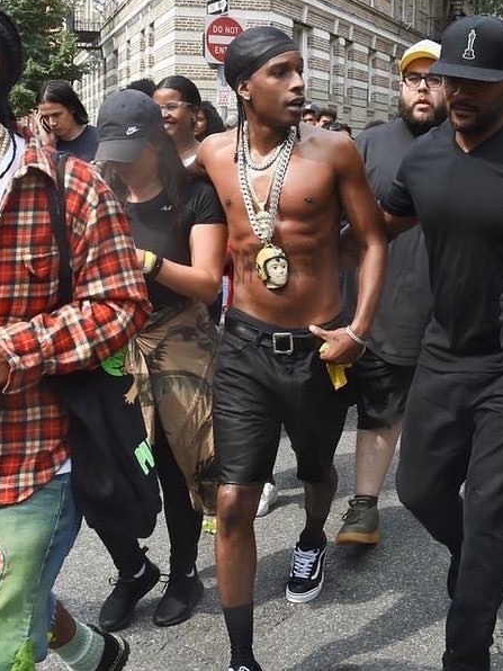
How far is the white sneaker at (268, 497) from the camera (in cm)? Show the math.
Opposite edges: (271, 482), (261, 517)
Actual size across the view ~ 19.3 cm
Size in the image = sqrt((271 - 261)**2 + (517 - 482)**2) = 36 px
Focal length ~ 880 px
Depth = focal length * actual size / size in the image = 880 * 19.3 / 36 = 471.8 cm
